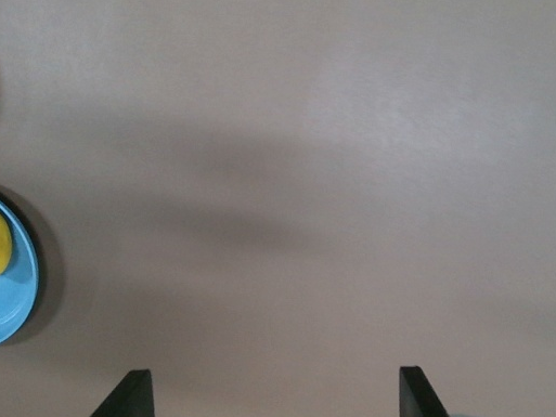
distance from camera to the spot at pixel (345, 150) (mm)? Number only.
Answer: 424
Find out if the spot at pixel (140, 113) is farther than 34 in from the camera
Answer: No
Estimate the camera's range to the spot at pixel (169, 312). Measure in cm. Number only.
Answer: 47.8
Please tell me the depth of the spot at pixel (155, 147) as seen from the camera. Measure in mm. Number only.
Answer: 448
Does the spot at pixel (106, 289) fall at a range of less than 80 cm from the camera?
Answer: Yes
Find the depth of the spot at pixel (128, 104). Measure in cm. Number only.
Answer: 44.3
